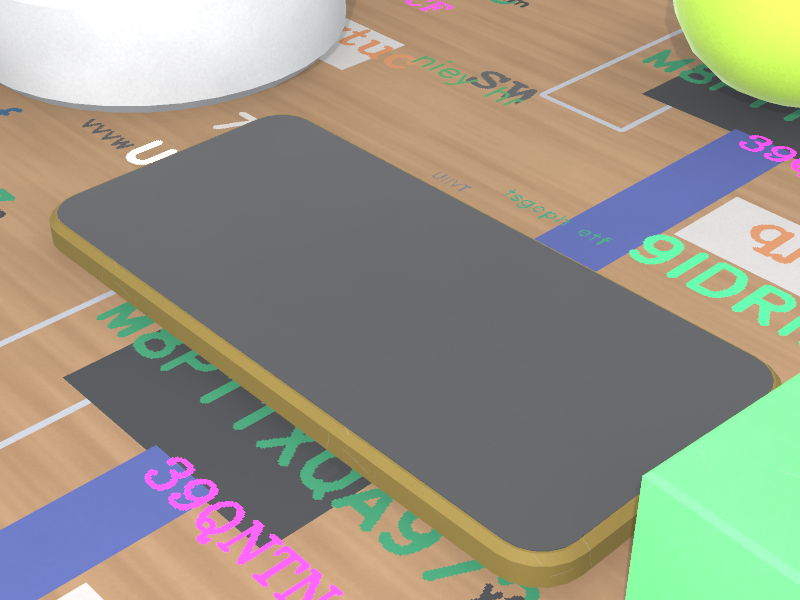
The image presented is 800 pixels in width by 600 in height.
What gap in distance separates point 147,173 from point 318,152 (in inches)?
1.64

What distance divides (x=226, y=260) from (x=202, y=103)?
88 mm

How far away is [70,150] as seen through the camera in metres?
0.35

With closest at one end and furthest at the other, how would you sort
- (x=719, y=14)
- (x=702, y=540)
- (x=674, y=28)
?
1. (x=702, y=540)
2. (x=719, y=14)
3. (x=674, y=28)

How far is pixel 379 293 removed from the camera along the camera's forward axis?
28.2cm

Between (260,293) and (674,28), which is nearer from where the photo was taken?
(260,293)

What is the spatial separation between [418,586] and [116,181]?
0.457ft

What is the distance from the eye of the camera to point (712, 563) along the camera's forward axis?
184 mm

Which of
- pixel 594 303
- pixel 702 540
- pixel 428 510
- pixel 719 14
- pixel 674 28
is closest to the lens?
pixel 702 540

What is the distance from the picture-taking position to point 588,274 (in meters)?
0.29

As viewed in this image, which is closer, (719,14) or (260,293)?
(260,293)

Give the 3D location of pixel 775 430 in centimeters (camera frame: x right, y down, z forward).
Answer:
(5.4, 1.9, 19.6)

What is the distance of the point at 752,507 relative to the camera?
18.3 centimetres

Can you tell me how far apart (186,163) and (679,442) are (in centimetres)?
14.4

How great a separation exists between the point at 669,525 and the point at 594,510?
0.04 meters

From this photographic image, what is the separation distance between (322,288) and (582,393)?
0.202ft

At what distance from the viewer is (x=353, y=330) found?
0.891 feet

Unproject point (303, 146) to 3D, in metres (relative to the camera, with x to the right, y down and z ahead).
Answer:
(-0.024, -0.038, 0.334)

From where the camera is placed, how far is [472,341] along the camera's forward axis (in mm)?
269

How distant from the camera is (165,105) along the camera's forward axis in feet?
1.19

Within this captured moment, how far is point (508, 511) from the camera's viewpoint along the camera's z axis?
230 millimetres

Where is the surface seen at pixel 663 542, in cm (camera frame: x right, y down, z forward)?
(3.7, 3.4, 19.1)
